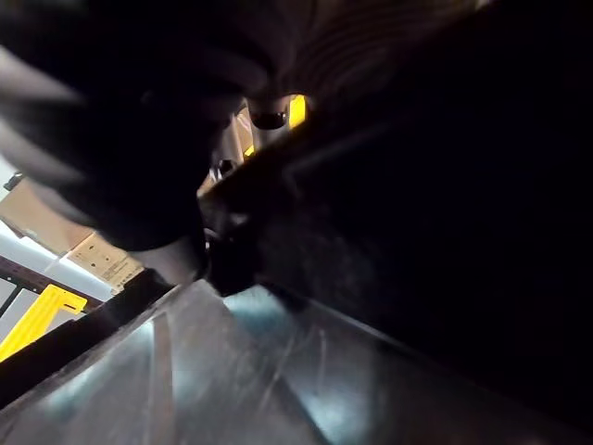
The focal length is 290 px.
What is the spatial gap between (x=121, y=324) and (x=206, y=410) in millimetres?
108

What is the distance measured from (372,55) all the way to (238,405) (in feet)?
0.35

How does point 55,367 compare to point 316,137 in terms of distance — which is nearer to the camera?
point 316,137

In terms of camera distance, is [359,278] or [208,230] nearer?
[359,278]

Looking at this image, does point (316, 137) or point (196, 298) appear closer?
point (316, 137)

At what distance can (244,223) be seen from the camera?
0.364 ft

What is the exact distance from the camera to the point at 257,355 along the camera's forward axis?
0.356ft

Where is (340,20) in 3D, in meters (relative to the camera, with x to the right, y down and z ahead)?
(0.012, -0.046, 0.063)

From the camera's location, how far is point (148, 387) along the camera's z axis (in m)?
0.11

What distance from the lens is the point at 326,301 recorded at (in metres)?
0.11

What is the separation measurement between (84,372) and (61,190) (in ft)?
0.34

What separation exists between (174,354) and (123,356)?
3.0 cm

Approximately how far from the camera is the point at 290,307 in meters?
0.12

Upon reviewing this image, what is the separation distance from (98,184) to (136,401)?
0.08 m

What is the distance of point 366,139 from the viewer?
7.3cm

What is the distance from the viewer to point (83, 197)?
0.08 meters

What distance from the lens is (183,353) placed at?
0.12m

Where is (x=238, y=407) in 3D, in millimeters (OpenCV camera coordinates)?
(-14, 55, 95)

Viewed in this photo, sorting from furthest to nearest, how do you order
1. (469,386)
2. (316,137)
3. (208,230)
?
(208,230) > (469,386) > (316,137)

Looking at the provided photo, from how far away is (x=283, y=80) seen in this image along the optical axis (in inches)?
3.27

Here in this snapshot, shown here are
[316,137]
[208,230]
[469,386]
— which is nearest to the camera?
[316,137]

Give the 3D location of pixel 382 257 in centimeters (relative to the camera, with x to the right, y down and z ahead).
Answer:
(3.2, 0.6, 9.3)

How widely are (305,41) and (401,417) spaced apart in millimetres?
108
